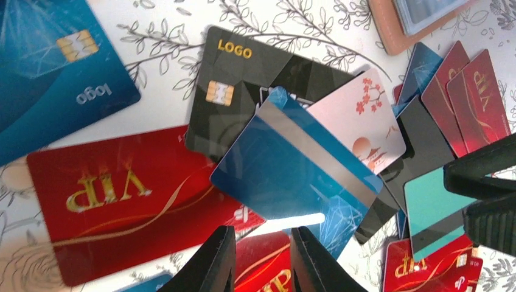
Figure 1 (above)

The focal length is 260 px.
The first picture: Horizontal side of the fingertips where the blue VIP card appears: right
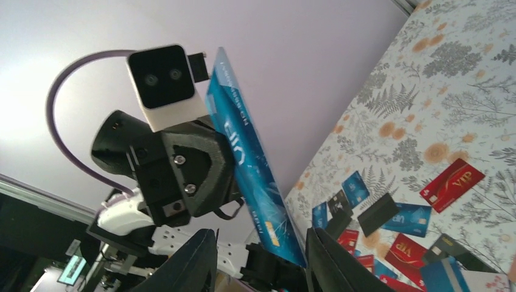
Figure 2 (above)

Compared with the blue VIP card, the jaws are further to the left in the image.
